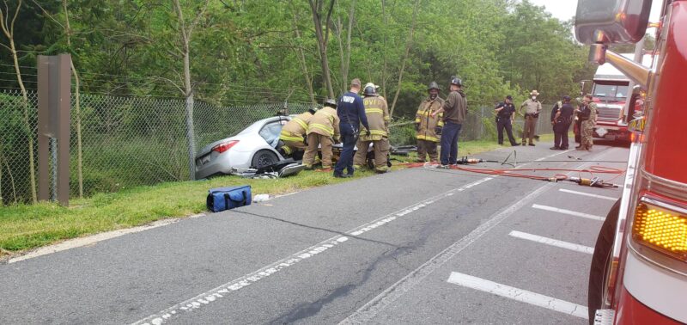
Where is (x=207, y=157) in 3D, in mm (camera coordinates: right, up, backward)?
(-2873, 100, -10547)

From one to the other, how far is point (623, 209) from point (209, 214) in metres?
4.96

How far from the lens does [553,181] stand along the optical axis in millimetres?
9711

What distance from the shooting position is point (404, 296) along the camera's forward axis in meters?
3.86

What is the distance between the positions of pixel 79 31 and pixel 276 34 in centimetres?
668

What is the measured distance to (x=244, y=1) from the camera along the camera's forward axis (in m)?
15.3

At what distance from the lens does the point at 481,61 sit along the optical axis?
26047mm

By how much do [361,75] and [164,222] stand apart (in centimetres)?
1532

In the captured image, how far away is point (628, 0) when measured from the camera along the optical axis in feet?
7.08

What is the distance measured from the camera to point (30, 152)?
26.9ft

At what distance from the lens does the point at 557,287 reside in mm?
4195

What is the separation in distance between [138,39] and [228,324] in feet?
33.4

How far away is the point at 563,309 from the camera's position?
3.73m

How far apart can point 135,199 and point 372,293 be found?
4743 mm

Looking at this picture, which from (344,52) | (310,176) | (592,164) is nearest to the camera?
(310,176)

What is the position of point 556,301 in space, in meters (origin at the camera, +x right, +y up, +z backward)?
(1.66, -1.08, -3.89)

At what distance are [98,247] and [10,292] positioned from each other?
115 centimetres

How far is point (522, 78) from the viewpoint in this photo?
38.0 m

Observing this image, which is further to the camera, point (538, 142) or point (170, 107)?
point (538, 142)

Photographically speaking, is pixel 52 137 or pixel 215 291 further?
pixel 52 137

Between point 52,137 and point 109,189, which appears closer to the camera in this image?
point 52,137

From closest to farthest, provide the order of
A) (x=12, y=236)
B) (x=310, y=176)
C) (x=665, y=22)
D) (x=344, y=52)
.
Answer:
(x=665, y=22), (x=12, y=236), (x=310, y=176), (x=344, y=52)

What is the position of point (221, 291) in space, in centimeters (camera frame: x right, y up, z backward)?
(-93, -98, -381)
